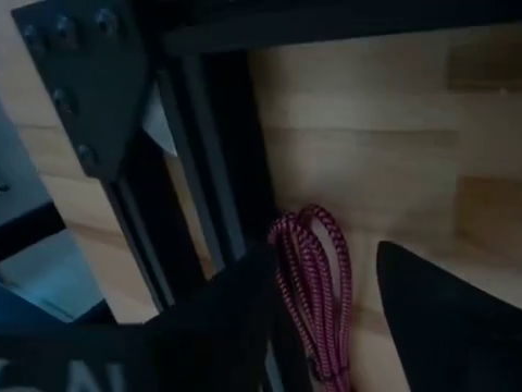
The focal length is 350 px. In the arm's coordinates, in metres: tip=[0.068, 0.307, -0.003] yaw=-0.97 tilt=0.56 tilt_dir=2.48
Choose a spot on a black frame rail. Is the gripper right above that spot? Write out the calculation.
Black frame rail: pixel (111, 47)
Where the gripper would land: (341, 252)
Error right in the image ~ -0.067 m
Error up in the image ~ 0.059 m
Image right, in the arm's axes = (cos(yaw), sin(yaw)) = (cos(-0.97), sin(-0.97)) = (0.565, -0.825)
Image up, in the arm's axes = (-sin(yaw), cos(yaw)) = (0.825, 0.565)
Move = error right * image right + error up * image up = -0.067 * (0.565, -0.825) + 0.059 * (0.825, 0.565) = (0.011, 0.089) m
Target = tip + move = (0.068, 0.307) + (0.011, 0.089) = (0.079, 0.396) m
Distance to move = sqrt(0.011**2 + 0.089**2) = 0.090 m
Lined up (within 0.02 m)? 0.090 >= 0.02, so no
